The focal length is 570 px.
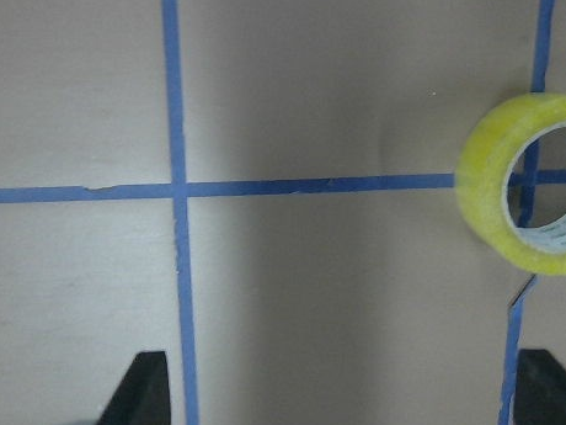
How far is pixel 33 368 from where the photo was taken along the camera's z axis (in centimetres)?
40.6

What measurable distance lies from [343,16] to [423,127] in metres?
0.089

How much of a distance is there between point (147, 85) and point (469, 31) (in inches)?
8.38

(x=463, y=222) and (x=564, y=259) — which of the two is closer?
(x=564, y=259)

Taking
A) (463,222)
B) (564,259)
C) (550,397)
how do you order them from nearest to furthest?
(550,397) → (564,259) → (463,222)

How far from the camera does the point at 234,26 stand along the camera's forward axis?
36.8cm

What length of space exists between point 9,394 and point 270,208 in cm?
23.1

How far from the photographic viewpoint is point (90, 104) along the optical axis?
0.374 metres

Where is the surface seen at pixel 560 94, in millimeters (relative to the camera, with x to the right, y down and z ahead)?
(186, -79, 380)

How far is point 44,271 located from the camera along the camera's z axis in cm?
39.3

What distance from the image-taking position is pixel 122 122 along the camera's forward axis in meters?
0.376

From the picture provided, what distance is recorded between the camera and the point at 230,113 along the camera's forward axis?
0.376 meters

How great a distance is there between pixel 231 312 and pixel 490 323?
7.24 inches

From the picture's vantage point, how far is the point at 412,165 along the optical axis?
384 mm

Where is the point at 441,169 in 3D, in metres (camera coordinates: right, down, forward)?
(0.108, -0.029, 0.386)

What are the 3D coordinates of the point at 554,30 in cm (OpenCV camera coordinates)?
(17.9, -12.0, 37.3)

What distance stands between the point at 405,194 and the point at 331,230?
56 millimetres

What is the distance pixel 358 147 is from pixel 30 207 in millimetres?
224

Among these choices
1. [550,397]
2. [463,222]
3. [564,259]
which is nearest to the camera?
[550,397]

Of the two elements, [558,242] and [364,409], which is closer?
[558,242]

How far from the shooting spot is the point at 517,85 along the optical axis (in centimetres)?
37.8

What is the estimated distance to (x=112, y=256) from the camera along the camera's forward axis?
392 millimetres

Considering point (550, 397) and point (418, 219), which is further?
point (418, 219)
